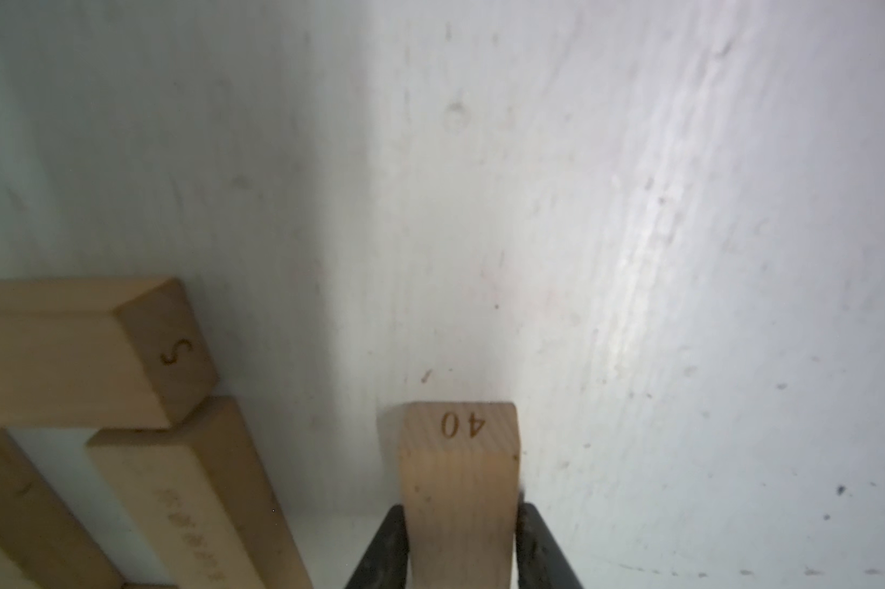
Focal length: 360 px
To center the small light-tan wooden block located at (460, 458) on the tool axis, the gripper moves 0.1 cm to the left and 3.2 cm up.
